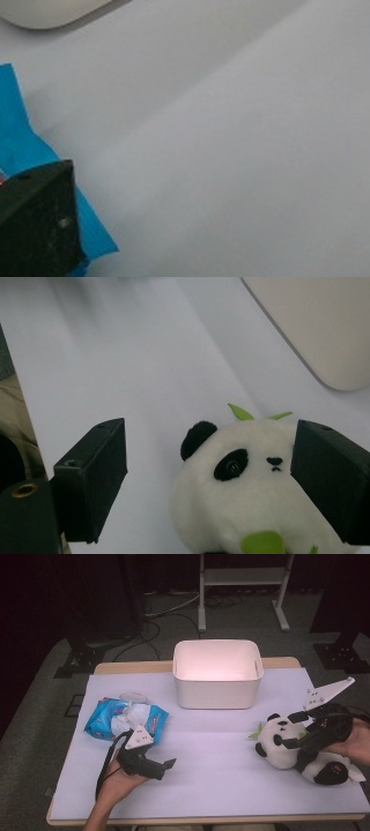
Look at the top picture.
- What's the camera depth reading for pixel (51,253)?
- approximately 8.2 cm
- How far from the camera would you say pixel (216,253) is?
- approximately 16.9 cm
- Pixel (6,106) — depth?
- approximately 18.5 cm
